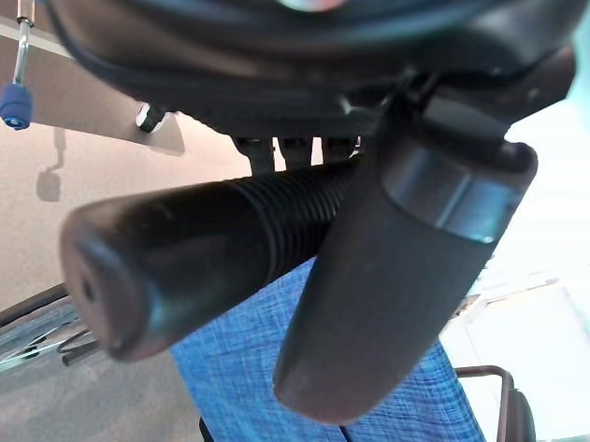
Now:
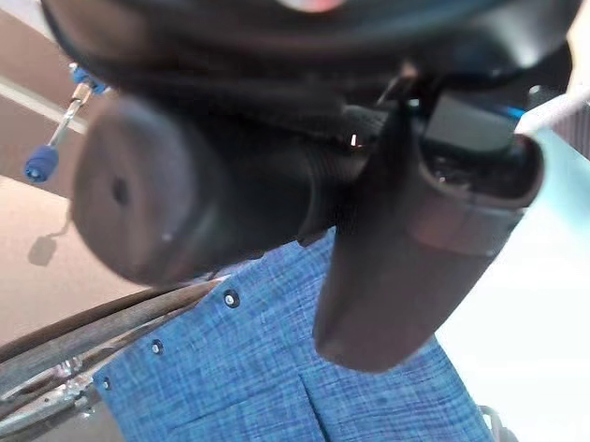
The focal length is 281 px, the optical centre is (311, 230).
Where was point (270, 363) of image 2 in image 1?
hidden
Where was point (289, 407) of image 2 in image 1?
hidden
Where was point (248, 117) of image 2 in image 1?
moved
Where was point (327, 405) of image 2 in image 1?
hidden
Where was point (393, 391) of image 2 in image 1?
hidden
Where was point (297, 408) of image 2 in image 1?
hidden
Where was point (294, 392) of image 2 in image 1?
hidden
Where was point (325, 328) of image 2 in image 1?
on the gripper
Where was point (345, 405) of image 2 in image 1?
hidden
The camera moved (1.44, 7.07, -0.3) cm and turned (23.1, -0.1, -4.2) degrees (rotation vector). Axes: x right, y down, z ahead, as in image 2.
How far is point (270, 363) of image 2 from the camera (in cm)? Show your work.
Match in image 1: hidden, so can't triangulate
Depth by eye ≈ 19.9 cm
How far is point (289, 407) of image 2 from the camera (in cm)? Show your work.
Match in image 1: hidden, so can't triangulate
Depth by eye ≈ 19.5 cm
